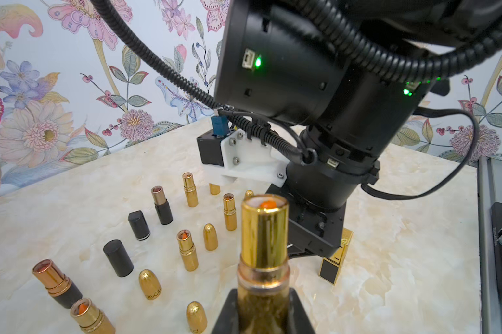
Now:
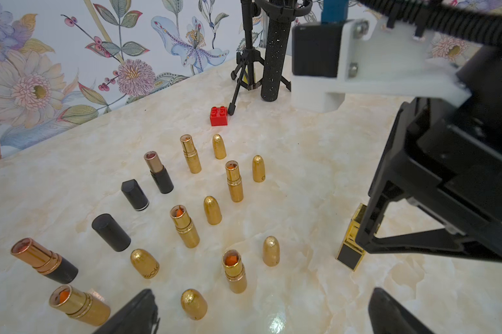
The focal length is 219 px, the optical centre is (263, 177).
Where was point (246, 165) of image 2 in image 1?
[239, 198]
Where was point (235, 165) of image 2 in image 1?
[231, 197]
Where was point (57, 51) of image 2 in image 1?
[71, 101]
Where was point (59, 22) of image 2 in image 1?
[78, 79]
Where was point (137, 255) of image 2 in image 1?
[145, 275]
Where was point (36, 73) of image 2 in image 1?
[49, 119]
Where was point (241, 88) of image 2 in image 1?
hidden
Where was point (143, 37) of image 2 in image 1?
[146, 92]
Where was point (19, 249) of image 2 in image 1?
[39, 269]
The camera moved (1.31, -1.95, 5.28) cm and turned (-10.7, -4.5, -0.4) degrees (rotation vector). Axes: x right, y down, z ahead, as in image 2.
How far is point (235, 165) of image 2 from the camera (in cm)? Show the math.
Match in image 1: (231, 197)
Lens distortion: small
Corrected for the turn = (231, 197) rotated by (10.7, 4.5, 0.4) degrees = (248, 156)
Disparity in x = 248 − 235 = 13 px
Pixels from centre = 248 − 263 = -15 px
Depth = (focal length × move right − pixels from centre × move ahead) / disparity = (219 × 1.31 − (-15) × 5.28) / 13 = (286.89 − (-79.2)) / 13 = 366.09 / 13 = 28.2 cm
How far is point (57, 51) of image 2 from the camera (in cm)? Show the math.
Match in image 1: (71, 101)
Lens distortion: small, but non-square pixels can throw off triangulation
Estimated depth ≈ 41.4 cm
